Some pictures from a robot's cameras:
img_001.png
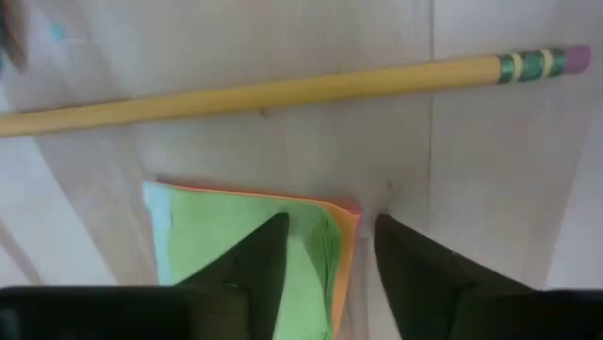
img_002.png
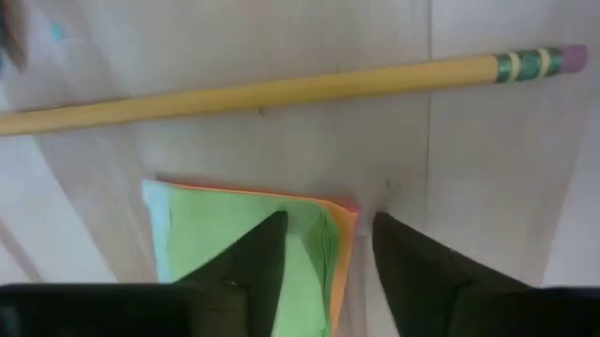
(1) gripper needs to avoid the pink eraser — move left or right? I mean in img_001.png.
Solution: left
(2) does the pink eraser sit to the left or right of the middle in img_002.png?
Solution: right
